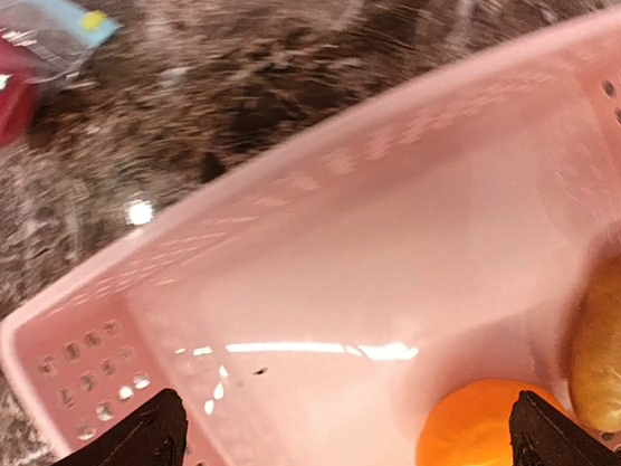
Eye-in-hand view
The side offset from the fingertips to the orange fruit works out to two inches to the right.
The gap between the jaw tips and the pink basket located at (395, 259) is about four inches.
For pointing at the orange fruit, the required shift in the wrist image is down.
